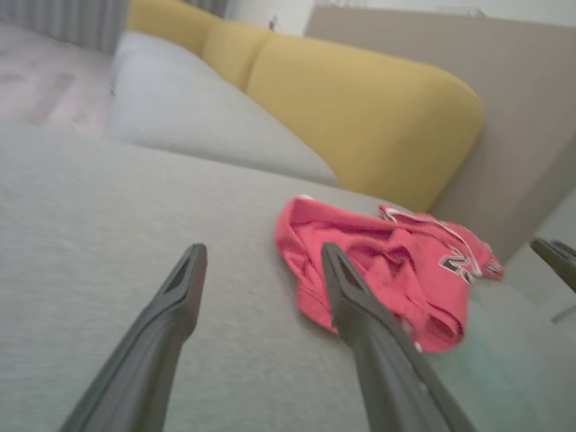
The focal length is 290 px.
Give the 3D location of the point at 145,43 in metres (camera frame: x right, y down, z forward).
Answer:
(-0.863, -1.051, 1.726)

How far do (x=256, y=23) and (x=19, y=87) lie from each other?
72.14 inches

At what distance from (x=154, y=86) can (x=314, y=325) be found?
2.679 ft

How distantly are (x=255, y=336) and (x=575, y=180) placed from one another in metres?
1.056

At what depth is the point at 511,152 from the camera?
831 mm

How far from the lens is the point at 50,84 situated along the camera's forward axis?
5.063 ft

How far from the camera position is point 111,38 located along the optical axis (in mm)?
2900

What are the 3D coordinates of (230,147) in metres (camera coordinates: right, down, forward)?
(-0.127, -0.151, 0.645)

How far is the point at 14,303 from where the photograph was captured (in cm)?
14.0

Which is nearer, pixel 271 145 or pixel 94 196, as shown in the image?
pixel 94 196

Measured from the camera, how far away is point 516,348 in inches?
13.36

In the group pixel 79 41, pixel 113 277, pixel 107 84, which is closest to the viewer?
pixel 113 277

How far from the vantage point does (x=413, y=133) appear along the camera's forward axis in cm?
78.0

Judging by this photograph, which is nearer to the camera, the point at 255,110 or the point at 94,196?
the point at 94,196

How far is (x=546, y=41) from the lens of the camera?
0.791m

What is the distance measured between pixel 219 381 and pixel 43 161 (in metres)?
0.261

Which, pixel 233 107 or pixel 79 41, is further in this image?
pixel 79 41

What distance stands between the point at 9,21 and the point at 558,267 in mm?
4077

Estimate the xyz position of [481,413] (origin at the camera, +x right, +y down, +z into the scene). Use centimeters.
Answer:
(15.7, 16.0, 23.5)

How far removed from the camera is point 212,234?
0.260 metres

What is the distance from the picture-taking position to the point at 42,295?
0.151m

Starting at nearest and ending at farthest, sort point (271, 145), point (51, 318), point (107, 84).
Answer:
point (51, 318) → point (271, 145) → point (107, 84)

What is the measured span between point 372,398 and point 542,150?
96.5 centimetres
